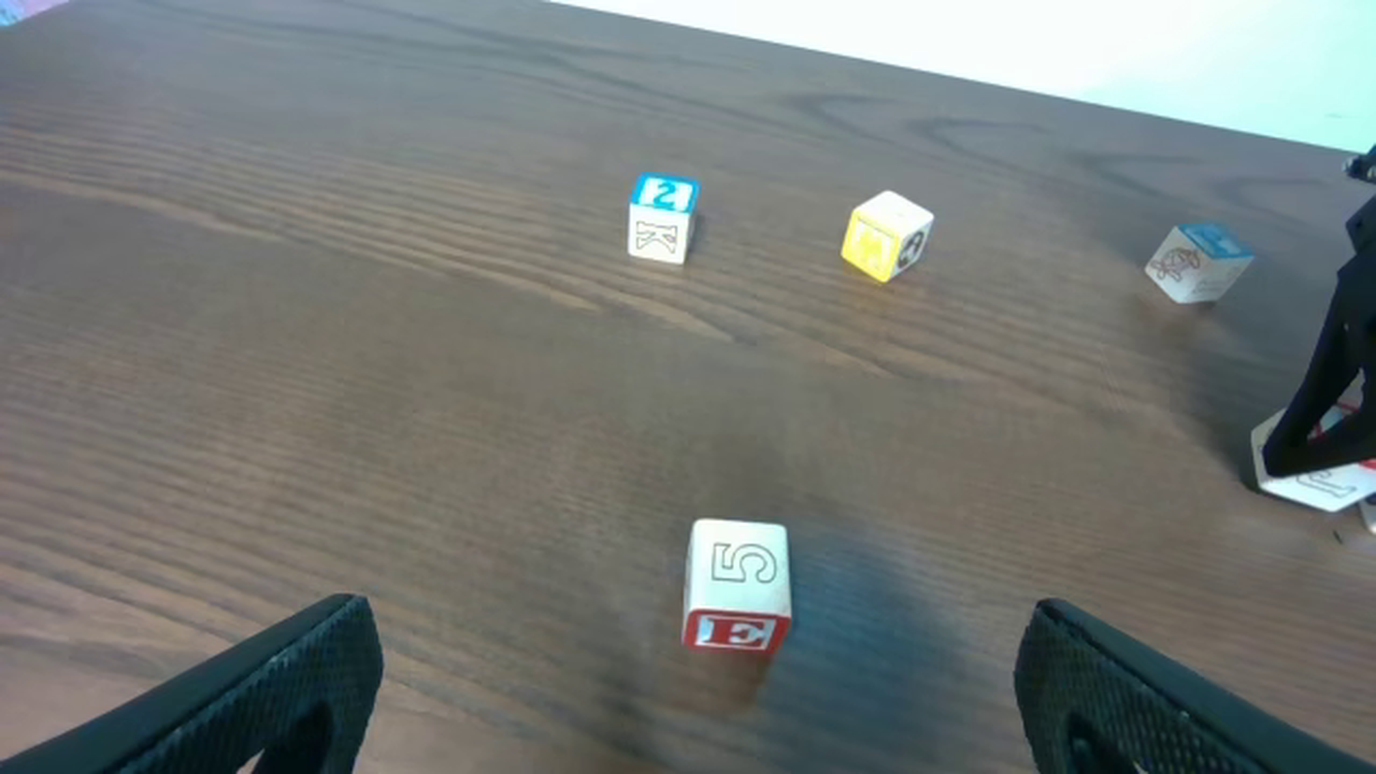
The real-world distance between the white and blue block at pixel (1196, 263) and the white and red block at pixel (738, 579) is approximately 31.2 centimeters.
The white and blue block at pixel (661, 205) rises 3.5 centimeters from the table.
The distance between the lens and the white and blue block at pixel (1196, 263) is 35.5 centimeters.
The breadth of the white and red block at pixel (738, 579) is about 3.0 centimeters.
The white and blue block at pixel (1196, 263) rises 3.2 centimeters from the table.
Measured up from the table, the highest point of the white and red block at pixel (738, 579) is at 3.2 centimeters.
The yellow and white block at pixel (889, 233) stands 3.1 centimeters high.
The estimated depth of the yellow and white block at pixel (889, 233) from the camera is 33.9 centimeters.
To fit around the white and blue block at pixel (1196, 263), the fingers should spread 4.0 centimeters.
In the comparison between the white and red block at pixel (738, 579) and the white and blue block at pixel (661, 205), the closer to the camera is the white and red block.
